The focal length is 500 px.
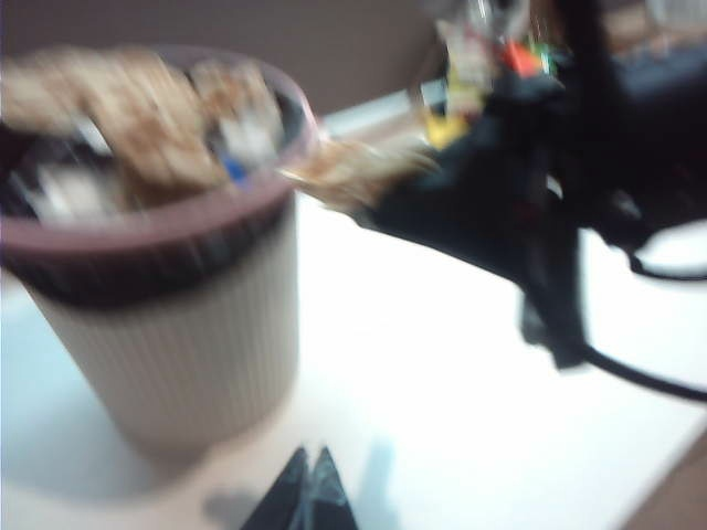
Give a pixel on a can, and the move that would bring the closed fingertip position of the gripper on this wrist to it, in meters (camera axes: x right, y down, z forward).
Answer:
[189, 332], offset (-0.108, 0.007, 0.245)

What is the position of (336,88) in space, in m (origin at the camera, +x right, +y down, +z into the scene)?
(-0.045, -0.304, 0.861)

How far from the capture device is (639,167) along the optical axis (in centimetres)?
16.0

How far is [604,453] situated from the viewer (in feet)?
1.512

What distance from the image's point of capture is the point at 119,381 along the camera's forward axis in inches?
14.88

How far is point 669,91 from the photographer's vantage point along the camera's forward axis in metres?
0.156

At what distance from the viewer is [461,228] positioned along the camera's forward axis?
0.198m

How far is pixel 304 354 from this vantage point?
539 millimetres

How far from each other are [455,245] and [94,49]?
23.31 inches

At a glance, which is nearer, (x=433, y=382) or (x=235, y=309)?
(x=235, y=309)

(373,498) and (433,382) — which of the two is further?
(433,382)

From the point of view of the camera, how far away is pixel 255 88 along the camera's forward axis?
0.391 metres

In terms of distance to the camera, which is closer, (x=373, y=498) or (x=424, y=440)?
(x=373, y=498)

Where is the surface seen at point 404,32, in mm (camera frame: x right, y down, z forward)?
(74, -414, 890)

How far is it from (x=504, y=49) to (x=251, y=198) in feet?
2.305

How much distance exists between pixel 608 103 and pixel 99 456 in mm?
481

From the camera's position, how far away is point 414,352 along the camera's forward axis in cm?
54.3

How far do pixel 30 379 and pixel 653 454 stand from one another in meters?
0.607
